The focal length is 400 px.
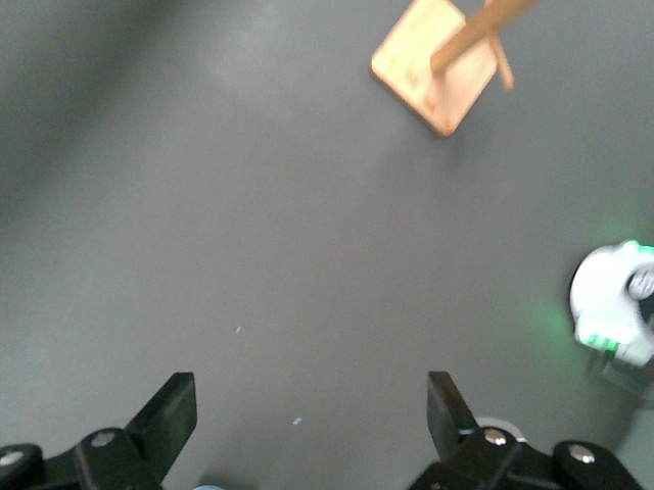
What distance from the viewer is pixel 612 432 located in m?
0.706

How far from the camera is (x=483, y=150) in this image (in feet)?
2.042

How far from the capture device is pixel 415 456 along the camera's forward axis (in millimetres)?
616

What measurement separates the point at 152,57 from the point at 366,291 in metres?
0.427

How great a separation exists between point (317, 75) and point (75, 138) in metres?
0.326

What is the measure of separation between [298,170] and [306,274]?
0.478ft

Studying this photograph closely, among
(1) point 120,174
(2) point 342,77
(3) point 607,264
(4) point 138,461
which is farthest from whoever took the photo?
(3) point 607,264

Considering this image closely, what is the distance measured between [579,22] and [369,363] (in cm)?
66.0

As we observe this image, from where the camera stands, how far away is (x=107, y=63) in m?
0.494

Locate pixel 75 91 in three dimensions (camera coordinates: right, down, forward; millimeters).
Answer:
(-317, -193, 487)

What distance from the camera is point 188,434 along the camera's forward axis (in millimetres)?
142

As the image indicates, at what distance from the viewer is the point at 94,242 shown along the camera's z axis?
0.499 m

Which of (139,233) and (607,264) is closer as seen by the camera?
(139,233)

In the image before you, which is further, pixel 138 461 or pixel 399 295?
pixel 399 295

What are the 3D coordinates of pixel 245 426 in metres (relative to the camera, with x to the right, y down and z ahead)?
(-0.118, 0.253, 0.553)

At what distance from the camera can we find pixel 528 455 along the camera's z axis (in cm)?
10.2

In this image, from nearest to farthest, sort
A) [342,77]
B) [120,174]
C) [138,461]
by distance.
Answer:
[138,461] → [120,174] → [342,77]

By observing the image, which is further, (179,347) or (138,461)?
(179,347)

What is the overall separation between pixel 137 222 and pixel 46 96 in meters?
0.184

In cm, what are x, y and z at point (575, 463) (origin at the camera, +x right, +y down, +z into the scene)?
(5.7, 5.1, 9.2)

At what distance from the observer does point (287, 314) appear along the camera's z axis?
560 millimetres

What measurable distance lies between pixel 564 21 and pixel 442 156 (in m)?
0.320

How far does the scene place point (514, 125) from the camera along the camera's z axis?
0.633 m
